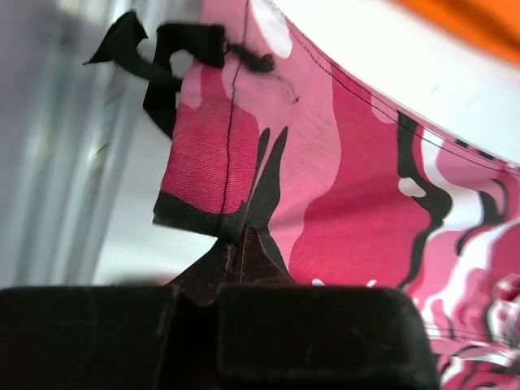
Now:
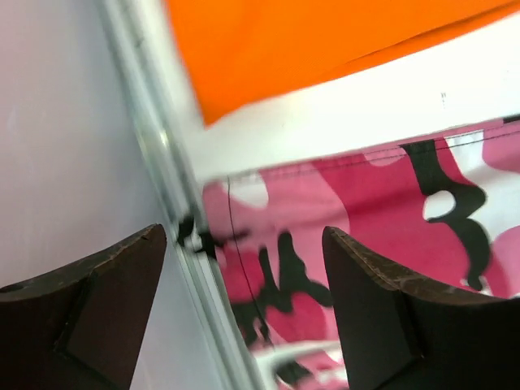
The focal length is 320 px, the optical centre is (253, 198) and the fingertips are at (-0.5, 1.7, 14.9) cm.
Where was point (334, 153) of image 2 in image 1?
[350, 73]
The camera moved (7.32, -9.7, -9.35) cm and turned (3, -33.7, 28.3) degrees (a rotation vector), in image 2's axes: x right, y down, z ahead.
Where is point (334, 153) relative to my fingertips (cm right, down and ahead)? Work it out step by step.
Same point in image 1: (350, 73)
Lens distortion: small
With the camera's turn undone = (350, 73) rotated by (-3, 33.7, -28.3) degrees = (506, -48)
Parallax in y = -48 - 153 = -201 px
Pixels from centre = -48 - 198 = -246 px
Depth = (focal length * move down - pixels from centre * move ahead) / parallax = (320 * (-9.7) - (-246) * (-9.35)) / (-201) = (-3104 - 2300.1) / (-201) = -5404.1 / (-201) = 26.9 cm
Right of the camera = (x - centre x) * depth / focal length = (334 - 253) * 26.9 / 320 = 6.8 cm
Down from the camera = (y - centre y) * depth / focal length = (153 - 198) * 26.9 / 320 = -3.8 cm
Offset = (right, down, depth) - fingertips = (6.8, -3.8, 26.9) - (-0.5, 1.7, 14.9) = (7.3, -5.5, 12.0) cm
Would closing now pinch that exact spot? no
